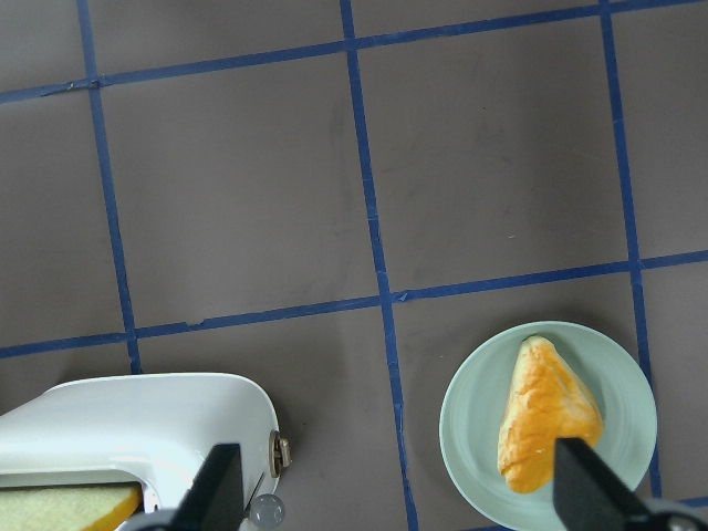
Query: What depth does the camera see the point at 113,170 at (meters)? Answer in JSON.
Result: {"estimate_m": 0.479}
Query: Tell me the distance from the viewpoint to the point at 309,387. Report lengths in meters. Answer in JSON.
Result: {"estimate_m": 0.490}
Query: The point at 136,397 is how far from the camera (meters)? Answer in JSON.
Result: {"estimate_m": 0.418}
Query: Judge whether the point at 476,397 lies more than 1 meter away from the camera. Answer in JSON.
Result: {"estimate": false}
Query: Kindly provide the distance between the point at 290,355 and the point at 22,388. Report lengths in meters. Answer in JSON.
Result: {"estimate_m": 0.263}
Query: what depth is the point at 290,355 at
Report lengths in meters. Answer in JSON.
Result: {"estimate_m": 0.489}
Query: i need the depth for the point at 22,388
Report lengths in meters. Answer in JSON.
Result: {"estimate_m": 0.493}
